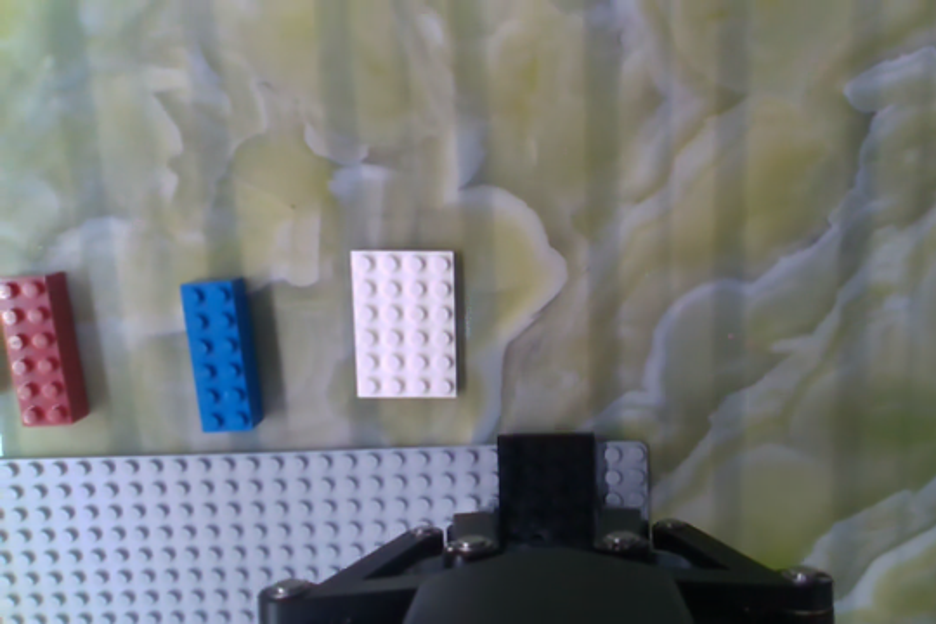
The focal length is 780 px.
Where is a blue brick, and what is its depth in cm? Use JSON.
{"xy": [214, 300], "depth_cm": 23.8}
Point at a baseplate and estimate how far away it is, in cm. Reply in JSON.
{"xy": [148, 538], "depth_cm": 26.4}
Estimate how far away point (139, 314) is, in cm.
25.0
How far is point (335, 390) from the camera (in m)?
0.256
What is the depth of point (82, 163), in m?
0.241
